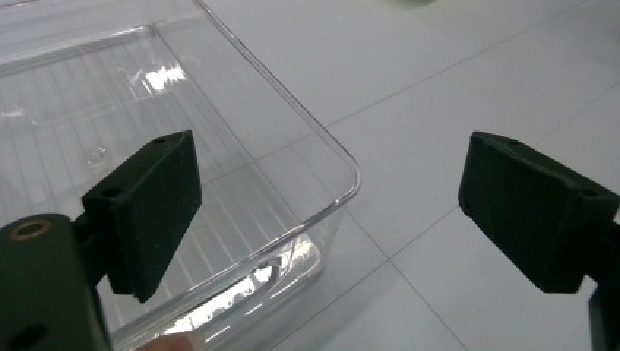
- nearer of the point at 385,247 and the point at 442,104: point at 385,247
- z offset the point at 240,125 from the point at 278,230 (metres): 0.042
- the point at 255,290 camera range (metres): 0.147
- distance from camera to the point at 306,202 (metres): 0.179
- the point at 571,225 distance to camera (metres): 0.066
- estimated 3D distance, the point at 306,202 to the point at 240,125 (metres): 0.072
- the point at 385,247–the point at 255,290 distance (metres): 0.070
